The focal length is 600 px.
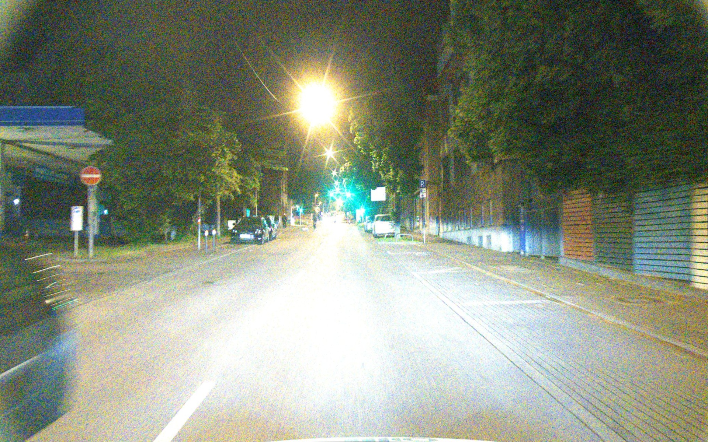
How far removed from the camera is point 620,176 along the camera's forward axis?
42.7ft

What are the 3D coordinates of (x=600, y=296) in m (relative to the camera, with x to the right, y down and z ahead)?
(4.22, 1.33, 10.45)

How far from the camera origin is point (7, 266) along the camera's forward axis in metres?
4.22

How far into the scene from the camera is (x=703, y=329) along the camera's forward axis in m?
7.50

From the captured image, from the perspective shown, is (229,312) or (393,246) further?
(393,246)

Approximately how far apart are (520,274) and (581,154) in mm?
4804

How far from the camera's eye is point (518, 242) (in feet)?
72.2

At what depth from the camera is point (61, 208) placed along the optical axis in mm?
45029

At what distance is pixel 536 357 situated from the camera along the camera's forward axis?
6.47m

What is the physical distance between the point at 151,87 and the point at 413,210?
35.3 meters

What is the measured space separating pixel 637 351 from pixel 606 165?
8360 millimetres

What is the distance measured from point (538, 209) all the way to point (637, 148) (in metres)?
10.6

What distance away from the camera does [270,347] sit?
682cm

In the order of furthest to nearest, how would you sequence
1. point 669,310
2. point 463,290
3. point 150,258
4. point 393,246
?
point 393,246 → point 150,258 → point 463,290 → point 669,310

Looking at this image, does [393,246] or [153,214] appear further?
[393,246]

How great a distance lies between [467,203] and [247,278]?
1713 cm

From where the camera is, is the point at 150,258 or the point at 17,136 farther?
the point at 17,136

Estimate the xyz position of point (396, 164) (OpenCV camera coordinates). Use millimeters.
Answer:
(2033, -2796, 32748)

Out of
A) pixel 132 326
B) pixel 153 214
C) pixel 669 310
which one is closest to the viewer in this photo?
pixel 132 326

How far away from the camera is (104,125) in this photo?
25754 millimetres

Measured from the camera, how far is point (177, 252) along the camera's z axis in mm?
23170

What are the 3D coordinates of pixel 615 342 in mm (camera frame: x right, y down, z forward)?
(3039, 1419, 7076)

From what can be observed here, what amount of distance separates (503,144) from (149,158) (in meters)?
14.4
